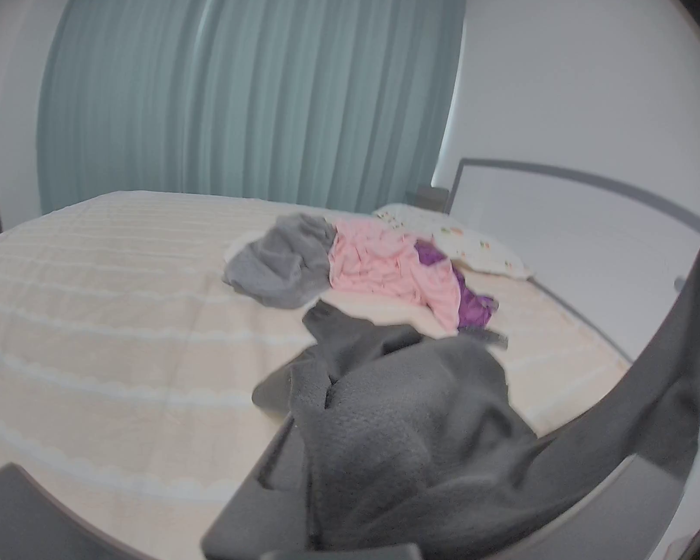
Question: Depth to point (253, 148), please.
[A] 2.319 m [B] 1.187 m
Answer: [B] 1.187 m

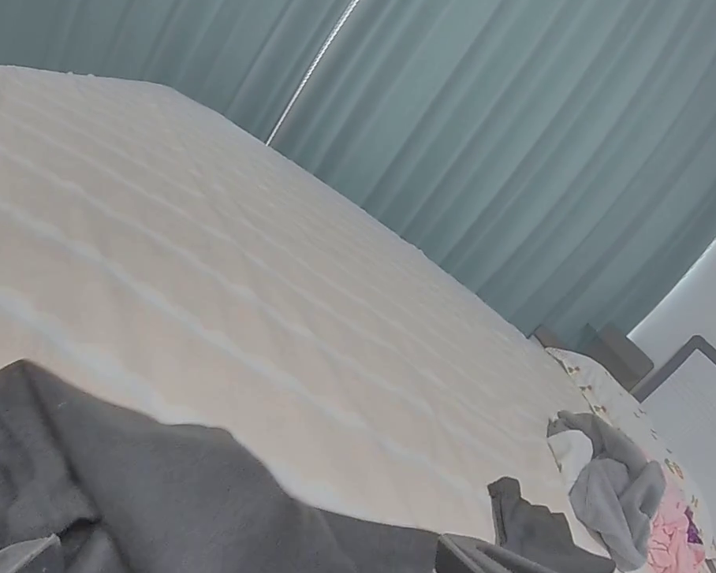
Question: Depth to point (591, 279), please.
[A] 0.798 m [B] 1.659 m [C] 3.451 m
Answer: [B] 1.659 m

